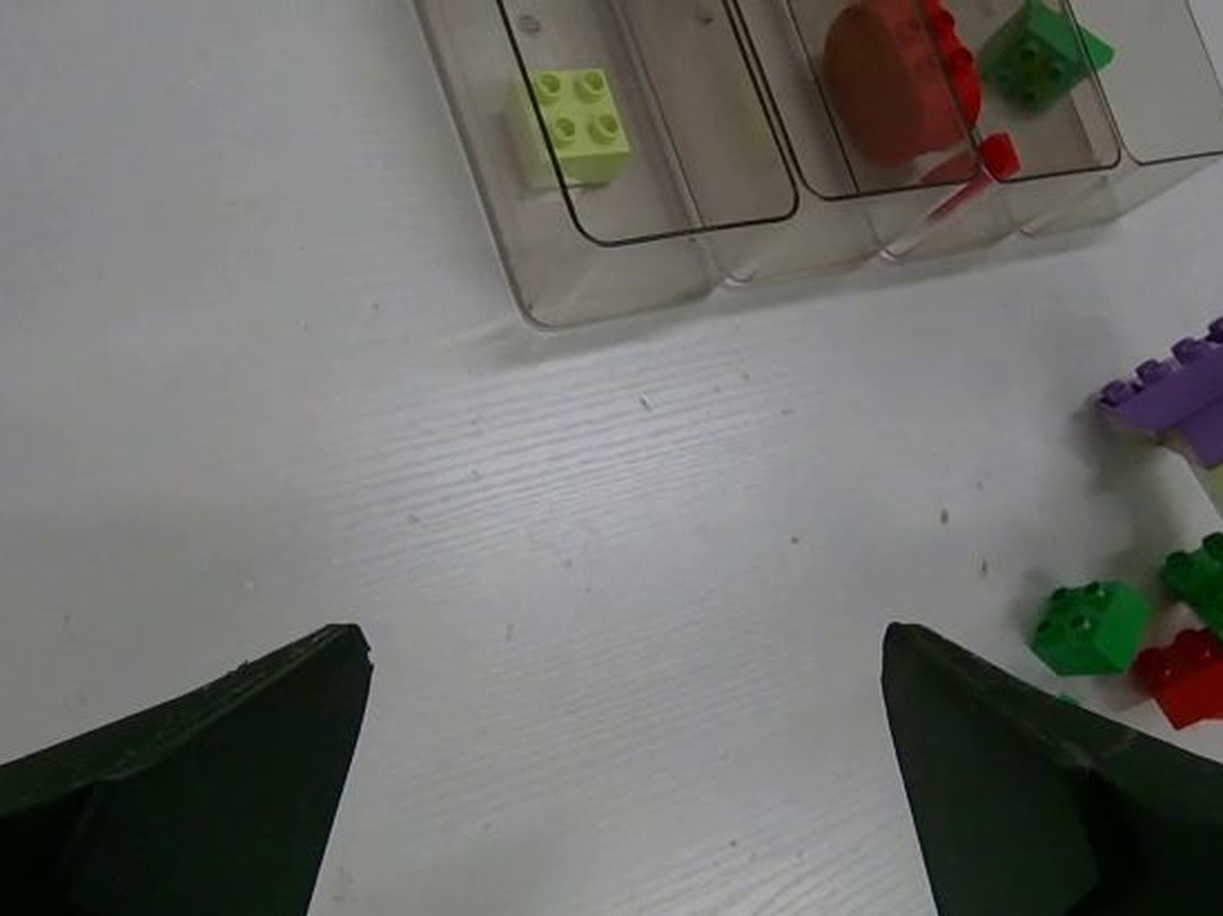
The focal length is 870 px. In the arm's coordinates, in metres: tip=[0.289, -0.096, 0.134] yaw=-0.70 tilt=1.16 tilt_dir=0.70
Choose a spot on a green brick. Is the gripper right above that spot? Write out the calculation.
Green brick: pixel (1036, 50)
Spot straight below the gripper: (478, 693)
Error right in the picture ≈ 0.225 m
Error up in the picture ≈ 0.280 m
Picture right, in the arm's axes = (cos(yaw), sin(yaw)) = (cos(-0.70), sin(-0.70)) = (0.765, -0.644)
Picture up, in the arm's axes = (-sin(yaw), cos(yaw)) = (0.644, 0.765)
Move = error right × picture right + error up × picture up = 0.225 × (0.765, -0.644) + 0.280 × (0.644, 0.765) = (0.352, 0.069) m
Goal = tip + move = (0.289, -0.096) + (0.352, 0.069) = (0.641, -0.027) m
Length of the move = √(0.352² + 0.069²) = 0.359 m
Lined up (within 0.02 m)? 0.359 ≥ 0.02, so no
